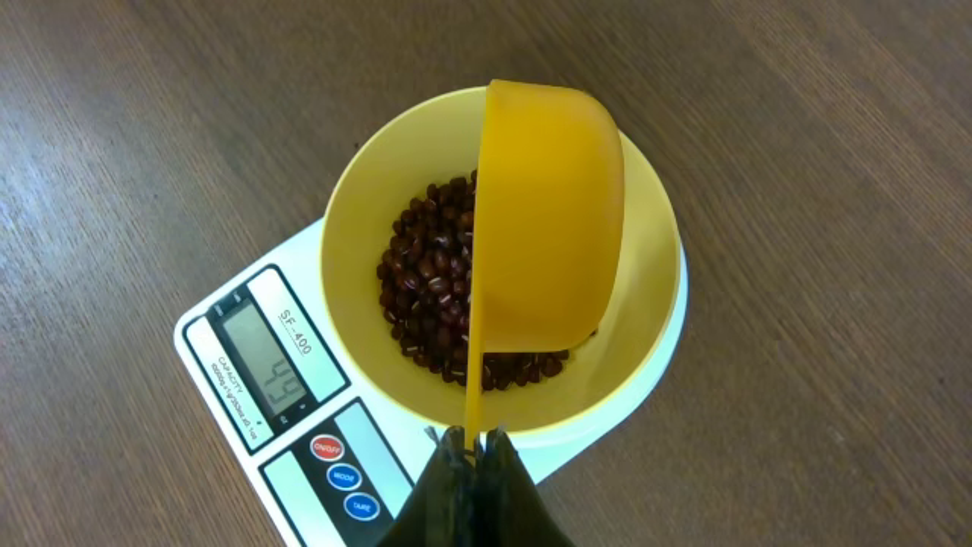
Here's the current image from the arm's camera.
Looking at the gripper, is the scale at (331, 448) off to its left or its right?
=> left
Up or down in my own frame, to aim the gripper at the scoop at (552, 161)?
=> up
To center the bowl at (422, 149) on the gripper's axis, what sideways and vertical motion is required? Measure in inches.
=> 0.9 inches to the left, 1.4 inches up
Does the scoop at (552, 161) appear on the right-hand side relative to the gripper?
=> yep
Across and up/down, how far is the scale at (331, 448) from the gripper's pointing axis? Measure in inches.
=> 2.6 inches to the left, 3.4 inches down
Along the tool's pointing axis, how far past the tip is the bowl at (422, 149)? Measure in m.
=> approximately 0.119 metres
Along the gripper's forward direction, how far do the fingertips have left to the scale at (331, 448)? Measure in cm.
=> approximately 8.9 centimetres
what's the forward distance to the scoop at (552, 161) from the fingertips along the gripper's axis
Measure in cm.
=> approximately 4.0 centimetres
